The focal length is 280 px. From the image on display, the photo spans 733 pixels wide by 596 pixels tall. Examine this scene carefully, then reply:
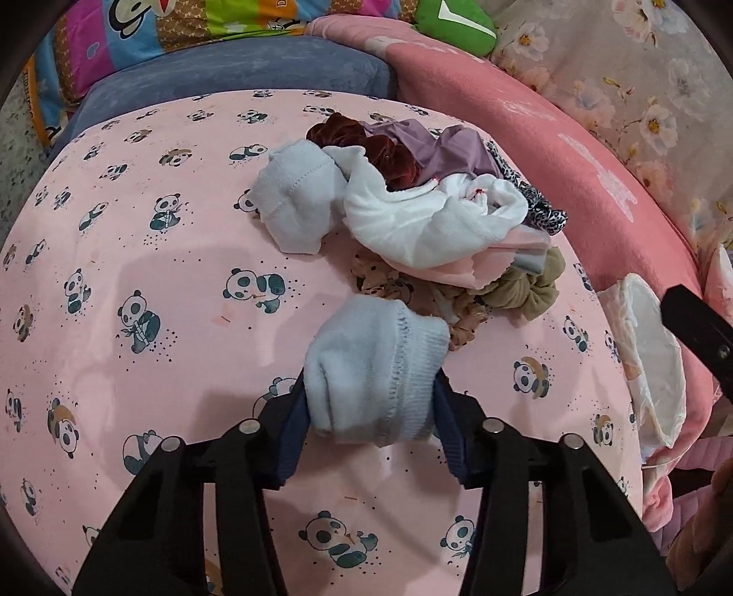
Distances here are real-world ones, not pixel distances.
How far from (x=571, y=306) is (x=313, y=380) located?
0.23 meters

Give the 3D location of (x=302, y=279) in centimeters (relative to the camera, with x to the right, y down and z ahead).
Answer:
(-4.0, -1.2, 15.4)

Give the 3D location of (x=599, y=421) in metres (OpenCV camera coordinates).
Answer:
(0.185, 0.098, 0.159)

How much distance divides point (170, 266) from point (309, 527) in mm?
158

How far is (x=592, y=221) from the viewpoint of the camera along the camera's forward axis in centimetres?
33.8

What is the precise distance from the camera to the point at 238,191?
6.81 inches

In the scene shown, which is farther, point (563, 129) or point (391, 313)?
point (563, 129)

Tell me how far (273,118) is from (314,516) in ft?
1.05

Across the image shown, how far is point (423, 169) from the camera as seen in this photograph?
18.7 cm

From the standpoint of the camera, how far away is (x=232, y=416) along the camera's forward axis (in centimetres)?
11.2

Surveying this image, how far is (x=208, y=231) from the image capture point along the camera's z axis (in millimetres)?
152

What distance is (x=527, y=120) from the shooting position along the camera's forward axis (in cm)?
36.1

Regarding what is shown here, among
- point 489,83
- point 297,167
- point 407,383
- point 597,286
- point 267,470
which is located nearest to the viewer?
point 267,470

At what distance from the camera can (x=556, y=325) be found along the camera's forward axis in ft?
0.62

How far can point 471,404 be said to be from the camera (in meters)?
0.09

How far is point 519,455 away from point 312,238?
0.449 feet

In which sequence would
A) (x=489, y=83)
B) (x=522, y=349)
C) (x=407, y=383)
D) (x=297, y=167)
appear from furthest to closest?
(x=489, y=83), (x=522, y=349), (x=297, y=167), (x=407, y=383)

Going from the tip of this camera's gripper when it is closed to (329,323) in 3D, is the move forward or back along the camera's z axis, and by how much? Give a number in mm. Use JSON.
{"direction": "back", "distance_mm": 22}

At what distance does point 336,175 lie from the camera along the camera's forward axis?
127 millimetres

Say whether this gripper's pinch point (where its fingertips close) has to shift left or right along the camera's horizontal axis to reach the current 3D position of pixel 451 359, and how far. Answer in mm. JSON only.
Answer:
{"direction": "right", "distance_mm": 45}

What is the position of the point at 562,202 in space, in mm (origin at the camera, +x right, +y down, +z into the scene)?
(311, -162, 367)

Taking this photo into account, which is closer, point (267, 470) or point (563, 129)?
point (267, 470)

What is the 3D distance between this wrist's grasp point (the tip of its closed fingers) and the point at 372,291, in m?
0.04

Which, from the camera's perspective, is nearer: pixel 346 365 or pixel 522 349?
pixel 346 365

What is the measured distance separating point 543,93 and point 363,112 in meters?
1.00

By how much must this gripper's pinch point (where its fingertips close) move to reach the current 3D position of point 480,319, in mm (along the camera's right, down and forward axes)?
(61, -24, 23)
